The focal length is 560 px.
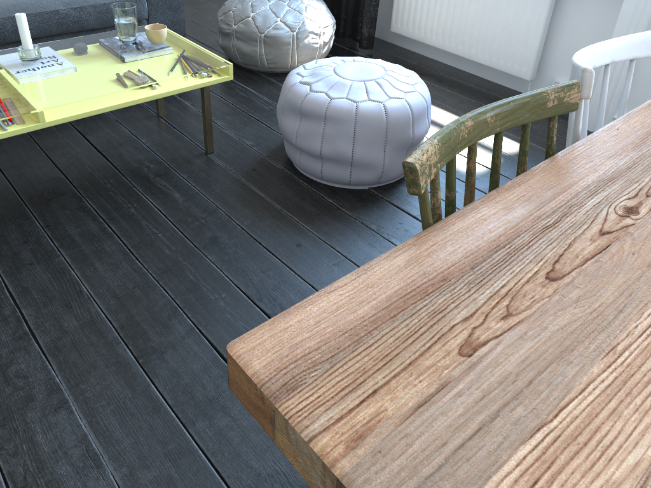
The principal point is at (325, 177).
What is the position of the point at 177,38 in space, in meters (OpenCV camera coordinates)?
(-2.99, -2.80, 11.29)

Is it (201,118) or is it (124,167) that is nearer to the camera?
(124,167)

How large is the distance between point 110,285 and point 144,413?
18.6 inches

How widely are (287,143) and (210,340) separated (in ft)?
3.14

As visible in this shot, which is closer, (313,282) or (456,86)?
(313,282)

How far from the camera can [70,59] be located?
423 inches

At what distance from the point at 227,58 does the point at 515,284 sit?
2.84m

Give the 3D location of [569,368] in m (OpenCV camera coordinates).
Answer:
(0.26, 0.20, 0.58)

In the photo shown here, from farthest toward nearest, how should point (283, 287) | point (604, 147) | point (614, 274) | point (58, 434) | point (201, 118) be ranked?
point (201, 118) → point (283, 287) → point (58, 434) → point (604, 147) → point (614, 274)

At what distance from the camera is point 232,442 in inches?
49.5

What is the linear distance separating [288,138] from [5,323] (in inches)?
43.5

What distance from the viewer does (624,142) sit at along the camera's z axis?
40.4 inches

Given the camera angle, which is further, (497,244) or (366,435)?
(497,244)

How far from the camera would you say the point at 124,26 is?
7.20 feet

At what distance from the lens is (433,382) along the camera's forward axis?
56cm

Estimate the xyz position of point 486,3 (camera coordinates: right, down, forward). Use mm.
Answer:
(847, -918, 2954)

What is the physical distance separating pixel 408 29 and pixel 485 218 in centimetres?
279

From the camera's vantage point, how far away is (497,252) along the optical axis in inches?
29.0

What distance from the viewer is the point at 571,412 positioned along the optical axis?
54 cm

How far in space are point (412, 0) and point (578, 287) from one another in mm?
2882

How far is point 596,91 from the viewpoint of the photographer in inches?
103

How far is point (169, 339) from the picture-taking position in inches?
58.8

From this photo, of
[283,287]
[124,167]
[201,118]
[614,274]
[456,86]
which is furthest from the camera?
[456,86]
